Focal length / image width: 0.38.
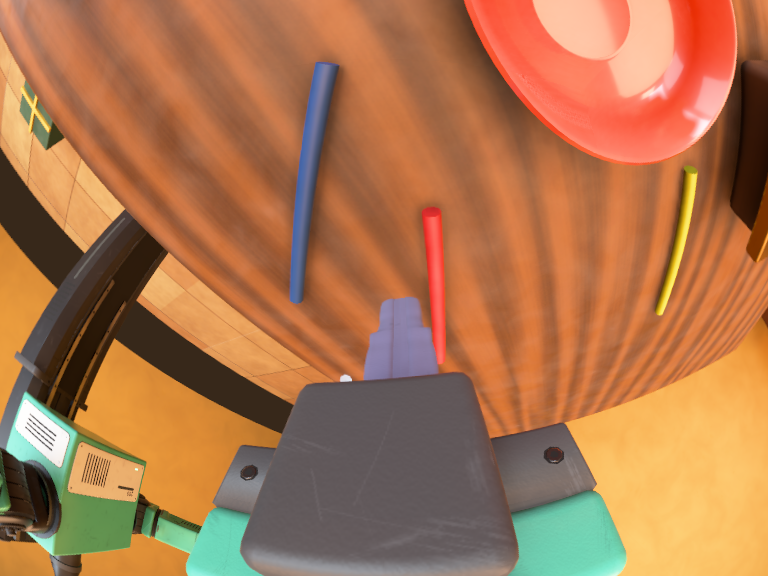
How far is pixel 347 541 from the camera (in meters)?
0.022

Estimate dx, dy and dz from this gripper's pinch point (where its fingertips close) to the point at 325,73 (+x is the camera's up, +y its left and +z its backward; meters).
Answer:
(0.113, 0.037, 0.060)

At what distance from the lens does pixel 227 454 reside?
114.95 inches

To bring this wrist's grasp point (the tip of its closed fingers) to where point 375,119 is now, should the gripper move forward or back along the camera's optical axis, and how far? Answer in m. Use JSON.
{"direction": "back", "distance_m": 0.033}

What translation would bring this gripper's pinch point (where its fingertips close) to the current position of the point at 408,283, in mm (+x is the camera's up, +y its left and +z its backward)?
(17, -9, -57)

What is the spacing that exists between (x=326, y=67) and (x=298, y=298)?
0.172m

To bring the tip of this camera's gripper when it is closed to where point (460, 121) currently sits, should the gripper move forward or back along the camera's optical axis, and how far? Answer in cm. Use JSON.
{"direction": "back", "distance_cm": 3.6}

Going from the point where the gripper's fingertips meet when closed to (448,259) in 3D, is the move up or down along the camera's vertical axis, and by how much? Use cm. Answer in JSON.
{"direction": "up", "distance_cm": 3.4}

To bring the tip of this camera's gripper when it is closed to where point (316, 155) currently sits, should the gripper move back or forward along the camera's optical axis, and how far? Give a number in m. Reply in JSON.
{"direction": "back", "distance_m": 0.026}

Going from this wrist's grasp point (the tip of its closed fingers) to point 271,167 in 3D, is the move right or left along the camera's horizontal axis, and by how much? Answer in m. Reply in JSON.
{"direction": "left", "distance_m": 0.078}

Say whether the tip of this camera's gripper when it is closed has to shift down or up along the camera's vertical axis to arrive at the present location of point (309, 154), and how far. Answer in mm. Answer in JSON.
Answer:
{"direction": "up", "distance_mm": 84}

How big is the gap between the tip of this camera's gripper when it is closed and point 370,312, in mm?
90

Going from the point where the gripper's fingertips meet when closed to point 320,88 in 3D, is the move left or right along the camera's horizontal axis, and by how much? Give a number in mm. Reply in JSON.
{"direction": "left", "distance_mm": 40}

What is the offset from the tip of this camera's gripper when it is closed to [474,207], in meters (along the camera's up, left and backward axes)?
(0.063, -0.046, -0.003)

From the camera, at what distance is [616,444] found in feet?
5.779

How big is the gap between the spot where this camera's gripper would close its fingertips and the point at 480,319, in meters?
0.117

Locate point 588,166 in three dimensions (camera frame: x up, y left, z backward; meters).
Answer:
(0.075, -0.126, -0.138)

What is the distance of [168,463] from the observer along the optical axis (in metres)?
2.191
